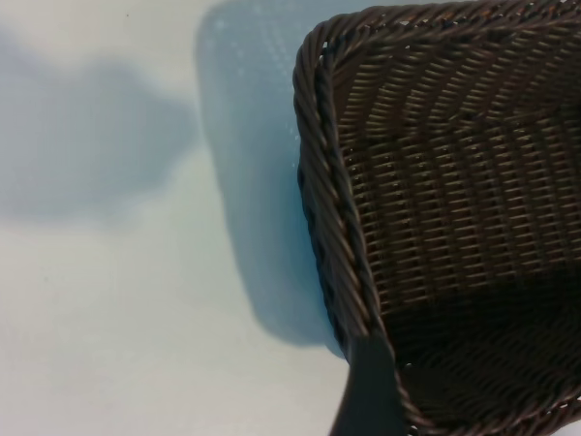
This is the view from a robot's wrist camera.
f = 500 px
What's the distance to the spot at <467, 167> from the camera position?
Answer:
~0.343m
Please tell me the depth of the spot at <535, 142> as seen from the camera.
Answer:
~0.356m
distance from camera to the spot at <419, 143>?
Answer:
~0.336m
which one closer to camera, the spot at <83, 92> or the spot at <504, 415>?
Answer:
The spot at <504, 415>
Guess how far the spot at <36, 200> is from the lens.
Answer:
~0.288m
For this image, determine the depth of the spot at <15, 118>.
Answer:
~0.290m
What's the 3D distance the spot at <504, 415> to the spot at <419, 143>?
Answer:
~0.174m
